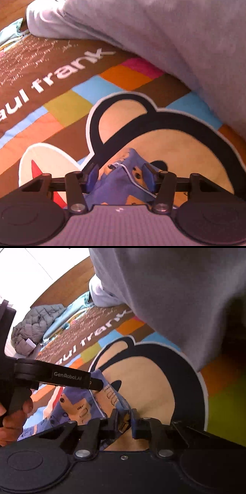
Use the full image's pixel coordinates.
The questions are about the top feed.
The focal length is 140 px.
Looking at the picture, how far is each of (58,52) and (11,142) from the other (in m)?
0.30

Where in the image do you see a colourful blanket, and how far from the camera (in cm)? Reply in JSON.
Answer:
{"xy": [72, 111], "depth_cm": 23.3}

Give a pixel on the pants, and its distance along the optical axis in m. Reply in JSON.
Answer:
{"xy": [118, 182], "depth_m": 0.150}

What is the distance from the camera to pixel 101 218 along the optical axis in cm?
4.7

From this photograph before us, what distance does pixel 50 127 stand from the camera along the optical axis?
0.22 meters

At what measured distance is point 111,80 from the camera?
262mm

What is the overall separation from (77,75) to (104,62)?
0.07m

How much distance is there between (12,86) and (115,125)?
35.9cm

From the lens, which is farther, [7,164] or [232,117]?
[7,164]

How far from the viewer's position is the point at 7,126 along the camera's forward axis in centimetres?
23.9

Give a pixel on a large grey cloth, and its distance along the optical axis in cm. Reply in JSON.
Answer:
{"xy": [186, 46], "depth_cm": 13.1}

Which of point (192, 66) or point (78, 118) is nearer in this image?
point (192, 66)

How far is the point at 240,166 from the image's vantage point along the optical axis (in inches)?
5.76

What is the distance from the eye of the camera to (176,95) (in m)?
0.22

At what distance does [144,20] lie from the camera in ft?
0.53

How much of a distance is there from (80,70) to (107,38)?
0.364 ft

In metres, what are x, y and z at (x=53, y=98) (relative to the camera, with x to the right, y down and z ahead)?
(-0.138, -0.052, 0.260)

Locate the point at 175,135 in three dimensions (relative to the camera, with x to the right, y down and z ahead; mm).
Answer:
(72, 17, 188)

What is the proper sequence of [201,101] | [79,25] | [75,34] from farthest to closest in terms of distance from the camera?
[75,34]
[79,25]
[201,101]

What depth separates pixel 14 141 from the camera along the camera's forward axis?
21.3cm
